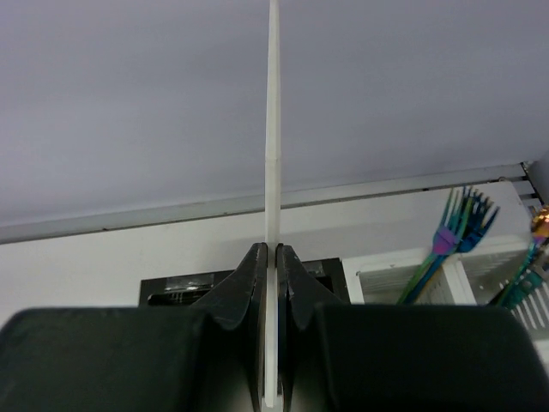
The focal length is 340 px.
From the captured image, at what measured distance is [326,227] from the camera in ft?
1.519

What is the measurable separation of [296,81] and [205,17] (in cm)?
10.5

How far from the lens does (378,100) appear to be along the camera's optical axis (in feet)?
1.192

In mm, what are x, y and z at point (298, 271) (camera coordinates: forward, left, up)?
(107, -9, -21)

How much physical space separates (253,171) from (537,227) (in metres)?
0.312

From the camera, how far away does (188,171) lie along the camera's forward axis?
446 millimetres

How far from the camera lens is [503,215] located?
0.447m

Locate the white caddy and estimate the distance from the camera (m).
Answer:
[386,273], 0.307 m

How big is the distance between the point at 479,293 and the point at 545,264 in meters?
0.094

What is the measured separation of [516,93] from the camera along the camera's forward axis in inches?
14.58

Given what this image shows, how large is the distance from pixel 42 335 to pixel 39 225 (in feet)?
1.936

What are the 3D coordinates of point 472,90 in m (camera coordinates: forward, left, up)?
(0.361, -0.217, 0.123)

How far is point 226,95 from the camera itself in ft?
1.113

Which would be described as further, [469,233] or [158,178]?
[158,178]

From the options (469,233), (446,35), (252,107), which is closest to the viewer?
(469,233)

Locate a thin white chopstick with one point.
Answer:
(273,129)

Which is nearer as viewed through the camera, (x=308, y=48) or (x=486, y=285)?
(x=308, y=48)

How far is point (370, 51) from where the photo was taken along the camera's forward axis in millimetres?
306

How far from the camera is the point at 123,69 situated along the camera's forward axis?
11.86 inches
